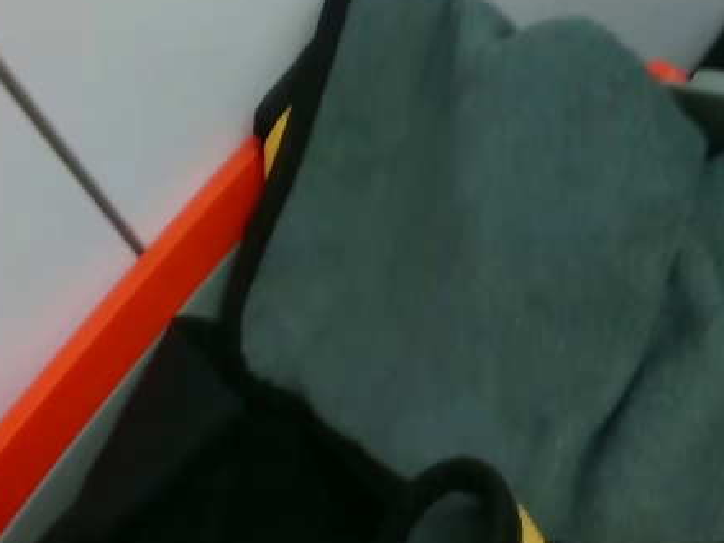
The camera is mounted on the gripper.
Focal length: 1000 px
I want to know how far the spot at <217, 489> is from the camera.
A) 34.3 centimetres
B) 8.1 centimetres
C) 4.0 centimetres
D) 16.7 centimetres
A)

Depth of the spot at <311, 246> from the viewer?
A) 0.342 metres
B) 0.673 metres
A)

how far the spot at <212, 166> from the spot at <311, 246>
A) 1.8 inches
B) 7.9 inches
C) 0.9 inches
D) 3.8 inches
A)

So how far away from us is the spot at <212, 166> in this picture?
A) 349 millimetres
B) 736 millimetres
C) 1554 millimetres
A)

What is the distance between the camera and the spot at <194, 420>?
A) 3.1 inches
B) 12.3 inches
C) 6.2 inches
B)

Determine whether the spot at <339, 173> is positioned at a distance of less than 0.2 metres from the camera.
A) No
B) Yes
A)

